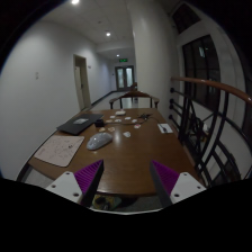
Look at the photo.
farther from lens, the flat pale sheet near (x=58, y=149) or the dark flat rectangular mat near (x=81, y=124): the dark flat rectangular mat
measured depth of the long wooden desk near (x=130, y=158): 0.33 metres
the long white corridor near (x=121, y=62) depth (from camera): 5.76 metres
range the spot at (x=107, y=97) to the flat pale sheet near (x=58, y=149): 5.48 metres
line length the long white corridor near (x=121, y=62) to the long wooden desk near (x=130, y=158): 7.02 metres
